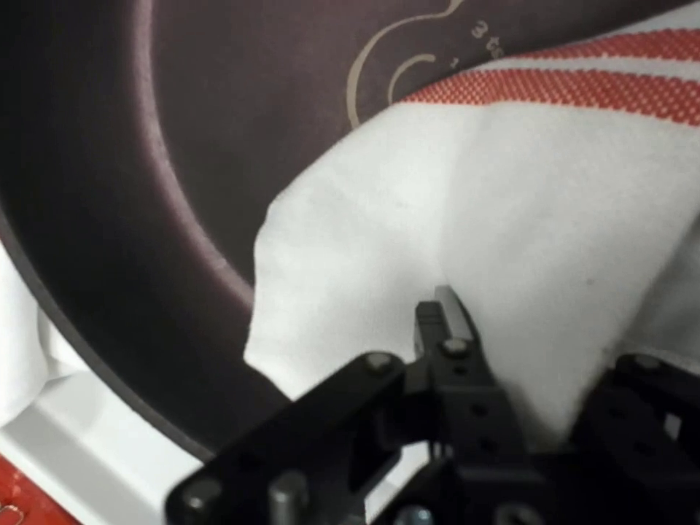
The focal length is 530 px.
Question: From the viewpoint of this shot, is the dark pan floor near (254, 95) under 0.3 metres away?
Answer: yes

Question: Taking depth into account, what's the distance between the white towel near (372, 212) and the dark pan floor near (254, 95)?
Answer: distance from the white towel near (372, 212) to the dark pan floor near (254, 95) is roughly 0.068 metres

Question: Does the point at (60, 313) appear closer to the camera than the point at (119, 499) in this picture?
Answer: yes

